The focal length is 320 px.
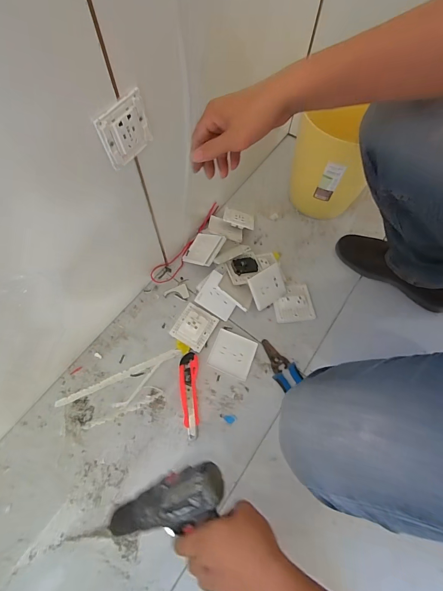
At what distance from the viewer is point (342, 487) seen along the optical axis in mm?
366

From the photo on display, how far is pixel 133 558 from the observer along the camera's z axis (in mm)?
598

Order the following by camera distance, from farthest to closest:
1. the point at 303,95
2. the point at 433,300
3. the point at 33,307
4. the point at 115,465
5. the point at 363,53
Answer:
1. the point at 433,300
2. the point at 115,465
3. the point at 33,307
4. the point at 303,95
5. the point at 363,53

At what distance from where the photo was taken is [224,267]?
2.414 ft

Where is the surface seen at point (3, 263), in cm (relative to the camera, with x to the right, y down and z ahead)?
(-28.3, -4.4, 39.7)

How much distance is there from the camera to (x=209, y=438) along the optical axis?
660mm

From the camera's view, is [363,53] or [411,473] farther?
[411,473]

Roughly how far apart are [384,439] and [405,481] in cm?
3.7

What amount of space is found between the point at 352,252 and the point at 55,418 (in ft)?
2.440

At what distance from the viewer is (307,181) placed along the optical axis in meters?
0.765

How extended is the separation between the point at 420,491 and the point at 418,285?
45.5cm

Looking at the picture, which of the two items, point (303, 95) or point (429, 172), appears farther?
point (429, 172)

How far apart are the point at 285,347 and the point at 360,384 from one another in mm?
328

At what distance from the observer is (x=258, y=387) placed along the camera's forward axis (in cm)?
69.8

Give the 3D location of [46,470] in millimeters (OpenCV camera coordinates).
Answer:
(-330, 317, 635)

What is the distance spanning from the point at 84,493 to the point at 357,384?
1.726 ft

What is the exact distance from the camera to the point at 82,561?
0.587 m

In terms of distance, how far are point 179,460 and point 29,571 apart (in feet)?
0.927

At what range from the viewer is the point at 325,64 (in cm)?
30.0

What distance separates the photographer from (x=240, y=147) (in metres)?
0.358

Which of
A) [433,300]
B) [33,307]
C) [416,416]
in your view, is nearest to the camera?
[416,416]

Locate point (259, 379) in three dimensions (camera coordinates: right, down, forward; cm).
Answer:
(7.5, 16.5, 70.3)

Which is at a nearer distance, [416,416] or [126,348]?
[416,416]
